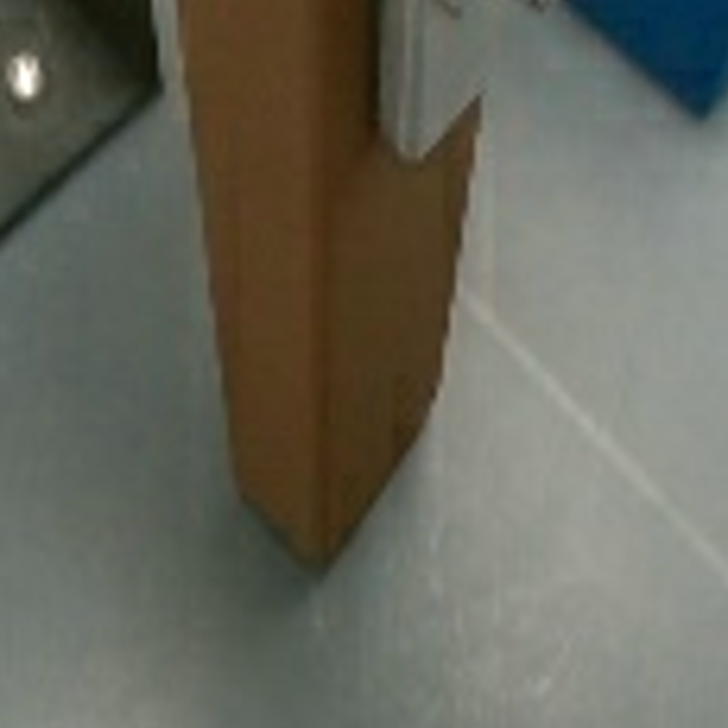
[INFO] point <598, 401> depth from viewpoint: 260 millimetres
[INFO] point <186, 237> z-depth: 271 millimetres
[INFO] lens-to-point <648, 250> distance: 278 millimetres
